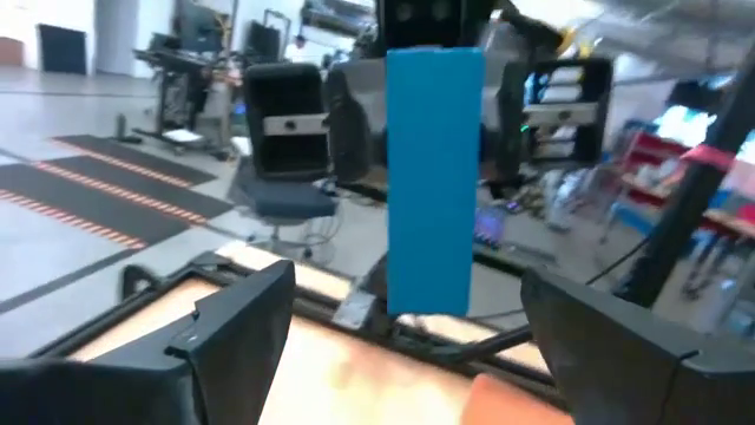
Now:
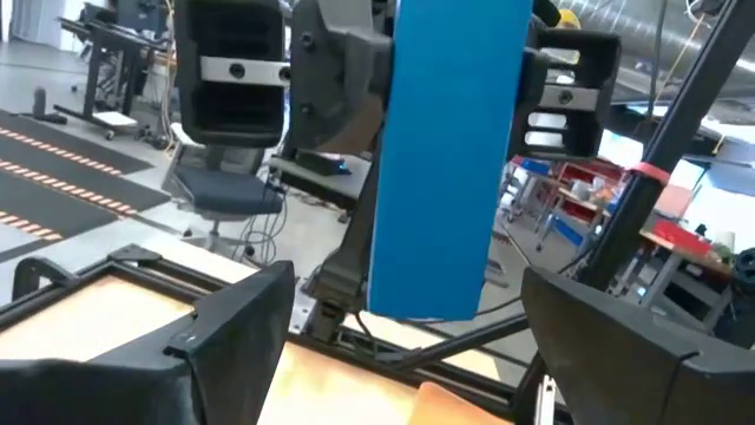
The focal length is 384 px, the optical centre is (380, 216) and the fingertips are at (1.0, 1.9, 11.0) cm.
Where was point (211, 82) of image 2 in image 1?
[272, 135]
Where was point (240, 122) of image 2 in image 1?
[294, 161]
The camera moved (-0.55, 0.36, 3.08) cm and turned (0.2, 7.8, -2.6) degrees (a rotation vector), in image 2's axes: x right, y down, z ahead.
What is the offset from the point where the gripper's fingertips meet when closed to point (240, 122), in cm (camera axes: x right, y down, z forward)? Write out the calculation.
Match in image 1: (294, 161)
Lens distortion: small, but the point shifts too little to triangulate reliably
Estimated depth ≈ 16.9 cm
Right of the camera = (x - centre x) * depth / focal length = (240 - 380) * 16.9 / 384 = -6.2 cm
Down from the camera = (y - centre y) * depth / focal length = (122 - 216) * 16.9 / 384 = -4.1 cm
Offset = (right, down, depth) - fingertips = (-6.2, -4.1, 16.9) - (1.0, 1.9, 11.0) = (-7.2, -6.0, 5.9) cm
Would closing now pinch that exact spot? no
